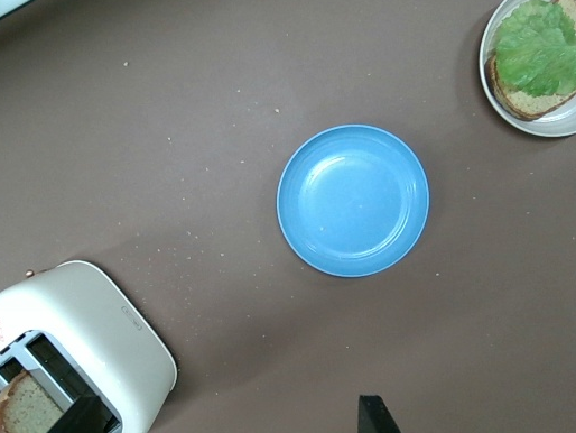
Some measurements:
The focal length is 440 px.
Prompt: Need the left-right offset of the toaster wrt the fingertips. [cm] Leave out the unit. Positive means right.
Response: -19

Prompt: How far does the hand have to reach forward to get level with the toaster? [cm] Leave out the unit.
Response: 28

